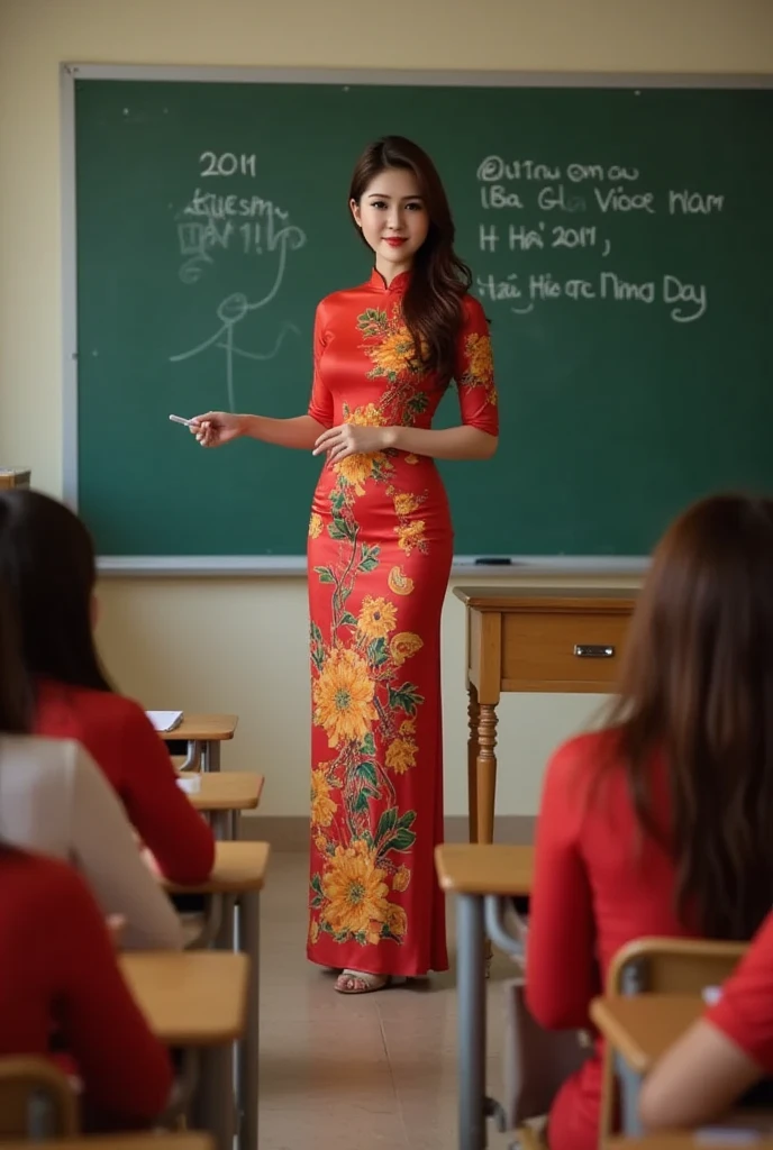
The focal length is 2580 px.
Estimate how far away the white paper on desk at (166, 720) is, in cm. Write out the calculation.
Edges: (147, 715), (183, 715)
Real size ≈ 6.5 cm
Size in pixels = 183 − 147 = 36 px
Depth = focal length × real size / size in pixels = 2580 × 6.5 / 36 = 465.8 cm
